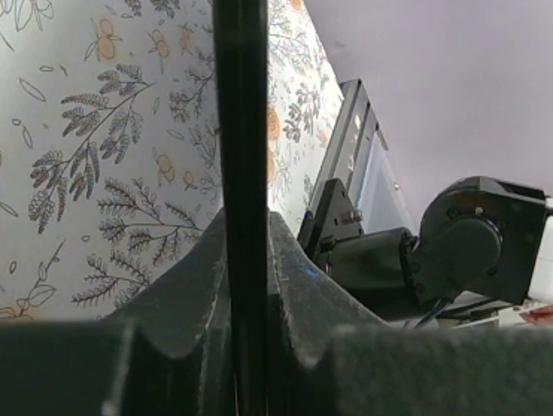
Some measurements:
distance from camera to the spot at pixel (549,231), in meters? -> 0.341 meters
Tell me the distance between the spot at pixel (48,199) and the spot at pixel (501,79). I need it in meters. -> 0.534 meters
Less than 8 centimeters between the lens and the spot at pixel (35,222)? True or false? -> False
